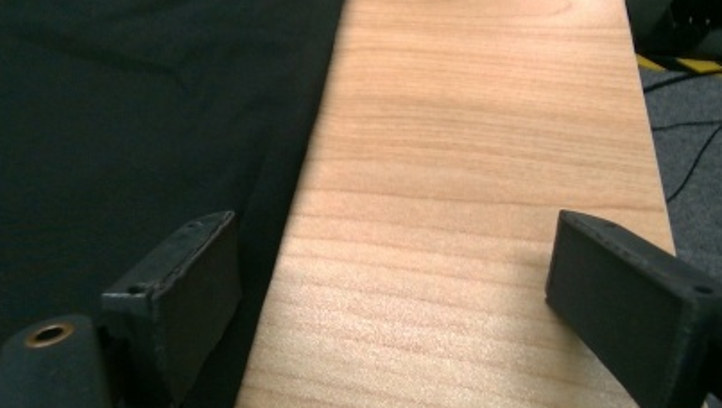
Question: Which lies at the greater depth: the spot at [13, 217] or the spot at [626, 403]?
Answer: The spot at [13, 217]

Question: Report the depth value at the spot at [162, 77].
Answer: 14.9 centimetres

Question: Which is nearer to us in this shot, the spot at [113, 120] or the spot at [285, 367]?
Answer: The spot at [285, 367]

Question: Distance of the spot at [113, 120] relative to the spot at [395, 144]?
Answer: 10.2 centimetres

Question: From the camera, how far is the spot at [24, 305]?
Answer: 9.8 centimetres

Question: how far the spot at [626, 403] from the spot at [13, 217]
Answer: 18.4 centimetres

